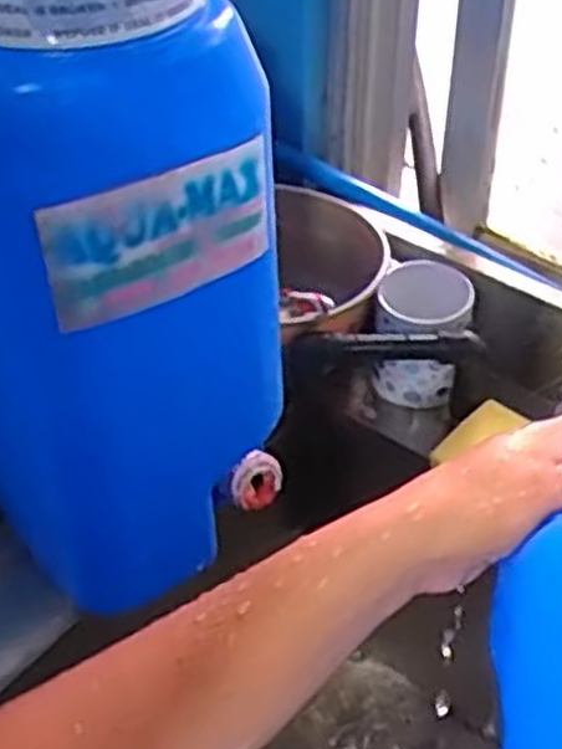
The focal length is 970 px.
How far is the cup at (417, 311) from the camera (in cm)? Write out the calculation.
Opposite edges: (435, 261), (398, 406)
Real size ~ 12.7 cm
Size in pixels = sqrt((435 - 398)**2 + (406 - 261)**2) = 150 px
Depth = focal length * real size / size in pixels = 970 * 12.7 / 150 = 82.1 cm
